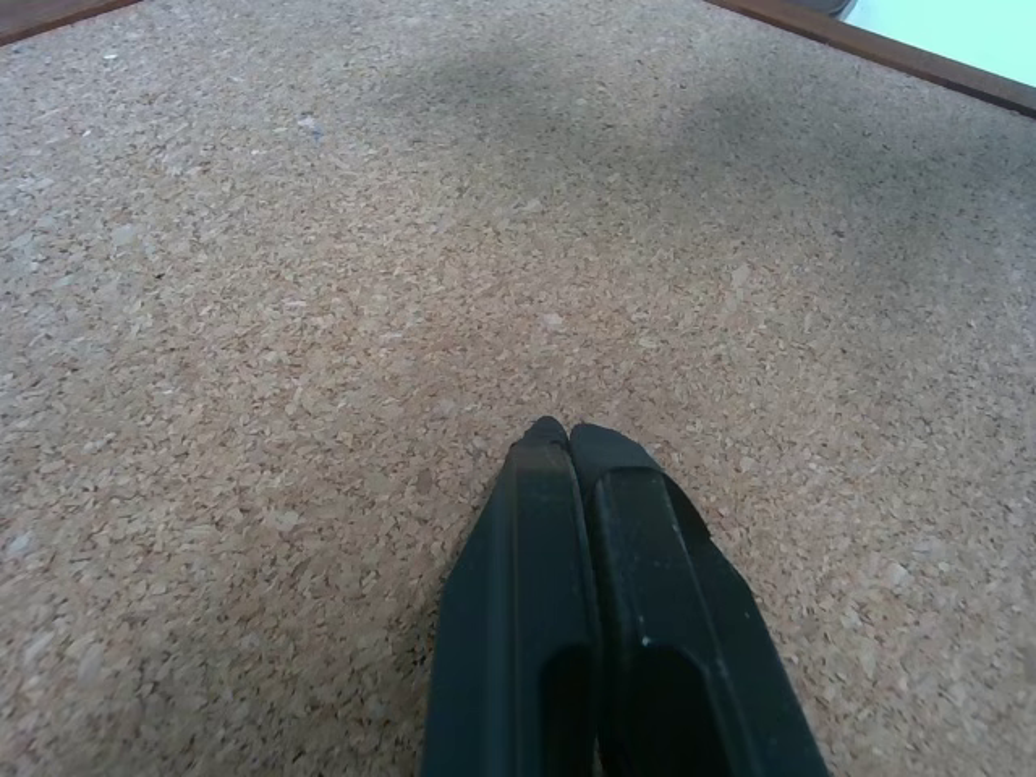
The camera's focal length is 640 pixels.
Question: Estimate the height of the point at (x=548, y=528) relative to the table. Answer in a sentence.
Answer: It's 2.7 cm up.

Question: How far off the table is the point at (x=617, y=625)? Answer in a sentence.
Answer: It's 3.1 cm up.

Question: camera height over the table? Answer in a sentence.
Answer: The camera is at 9.0 cm.

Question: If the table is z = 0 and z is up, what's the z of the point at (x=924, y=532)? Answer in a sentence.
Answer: It's 0.0 cm up.

